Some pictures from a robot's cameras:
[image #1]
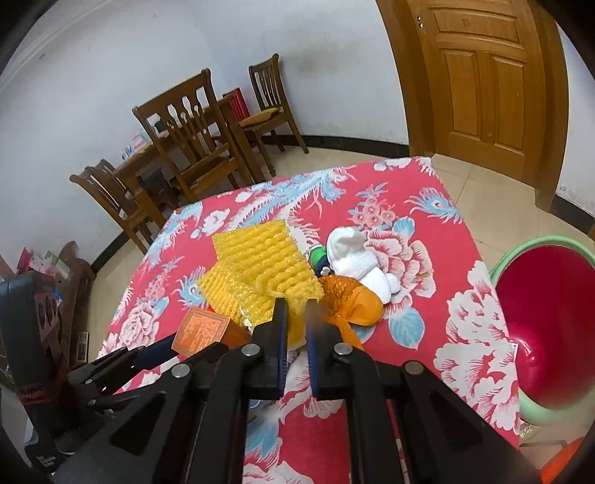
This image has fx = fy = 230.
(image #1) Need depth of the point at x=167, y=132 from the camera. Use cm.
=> 94.4 centimetres
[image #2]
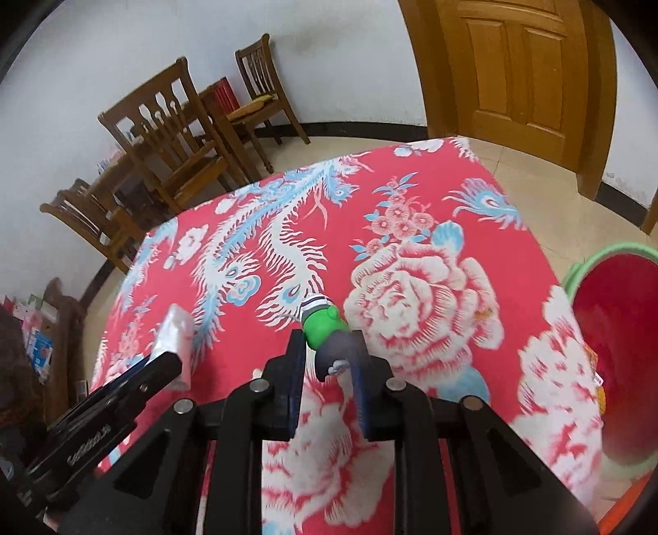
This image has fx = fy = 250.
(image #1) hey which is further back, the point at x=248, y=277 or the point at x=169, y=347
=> the point at x=169, y=347
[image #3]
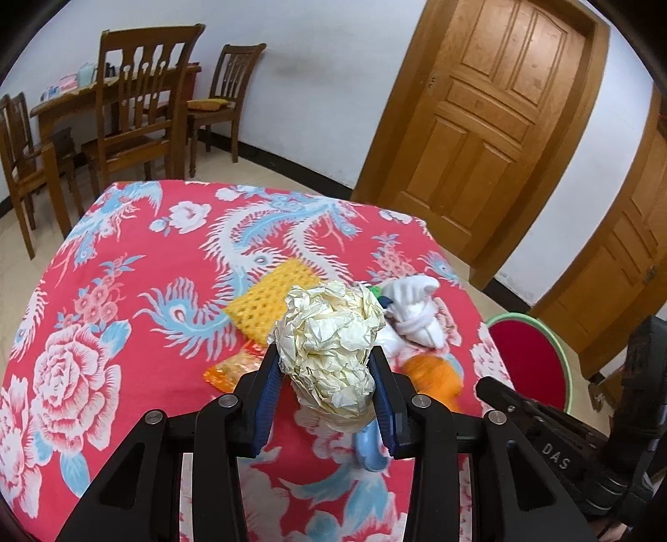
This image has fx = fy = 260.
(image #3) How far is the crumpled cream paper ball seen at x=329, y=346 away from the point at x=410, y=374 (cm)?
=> 13.8 centimetres
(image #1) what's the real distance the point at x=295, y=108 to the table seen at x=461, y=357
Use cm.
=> 202.7 centimetres
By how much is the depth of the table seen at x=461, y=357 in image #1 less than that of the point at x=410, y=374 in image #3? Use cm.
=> 6.4 centimetres
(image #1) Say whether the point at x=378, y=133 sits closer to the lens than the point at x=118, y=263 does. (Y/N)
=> Y
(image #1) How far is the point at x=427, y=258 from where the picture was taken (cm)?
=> 21.5 centimetres
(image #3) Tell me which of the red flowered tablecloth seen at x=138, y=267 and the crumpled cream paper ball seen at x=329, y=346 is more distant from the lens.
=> the red flowered tablecloth
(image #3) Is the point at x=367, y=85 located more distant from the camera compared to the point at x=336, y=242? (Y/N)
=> Y
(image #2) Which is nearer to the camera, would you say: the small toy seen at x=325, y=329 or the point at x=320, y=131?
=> the small toy seen at x=325, y=329
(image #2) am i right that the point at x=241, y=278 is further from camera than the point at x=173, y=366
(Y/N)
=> Y
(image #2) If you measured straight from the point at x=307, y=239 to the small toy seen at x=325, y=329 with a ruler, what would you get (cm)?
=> 14.4 centimetres
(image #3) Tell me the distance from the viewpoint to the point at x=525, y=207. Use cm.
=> 101.3 centimetres
